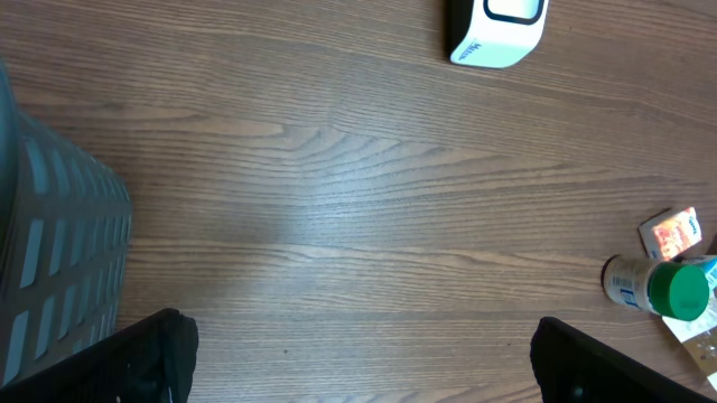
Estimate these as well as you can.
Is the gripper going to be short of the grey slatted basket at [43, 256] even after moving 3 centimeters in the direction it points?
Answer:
yes
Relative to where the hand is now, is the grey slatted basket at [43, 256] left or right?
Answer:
left
